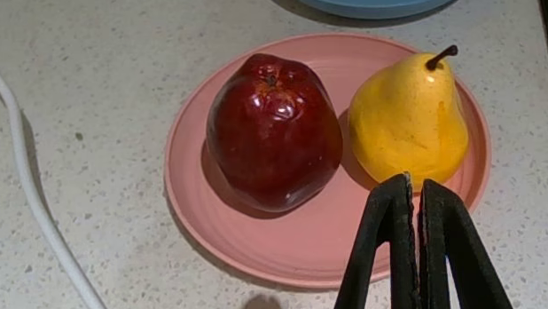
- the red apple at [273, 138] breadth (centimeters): 6.1
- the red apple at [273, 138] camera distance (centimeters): 26.3
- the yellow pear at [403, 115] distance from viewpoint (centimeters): 27.9
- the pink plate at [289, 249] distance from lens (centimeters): 30.2
